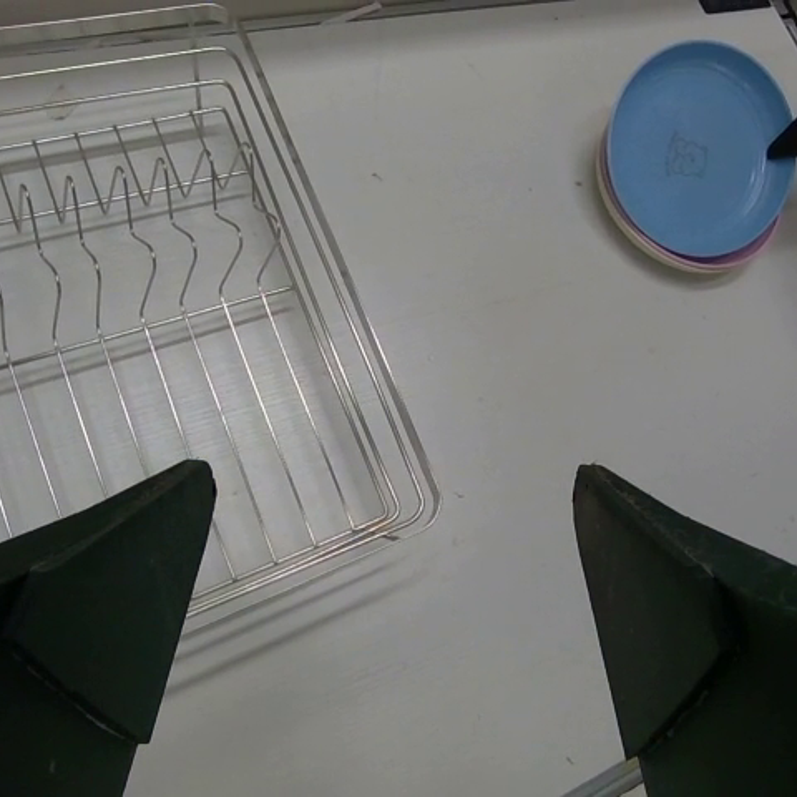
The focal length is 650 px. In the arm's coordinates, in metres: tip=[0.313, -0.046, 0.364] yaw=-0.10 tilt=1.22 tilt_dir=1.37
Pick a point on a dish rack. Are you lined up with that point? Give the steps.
Dish rack: pixel (128, 299)
Going straight down, the gripper lands at: (278, 575)
Gap right in the picture ≈ -0.129 m
Gap up in the picture ≈ 0.202 m
Picture right, in the arm's axes = (cos(yaw), sin(yaw)) = (cos(-0.10), sin(-0.10)) = (0.995, -0.100)
Picture up, in the arm's axes = (-sin(yaw), cos(yaw)) = (0.100, 0.995)
Move = gap right × picture right + gap up × picture up = -0.129 × (0.995, -0.100) + 0.202 × (0.100, 0.995) = (-0.108, 0.214) m
Target = tip + move = (0.313, -0.046) + (-0.108, 0.214) = (0.205, 0.168) m
Length of the move = √((-0.108)² + 0.214²) = 0.240 m
Lined up (within 0.02 m)? 0.240 ≥ 0.02, so no
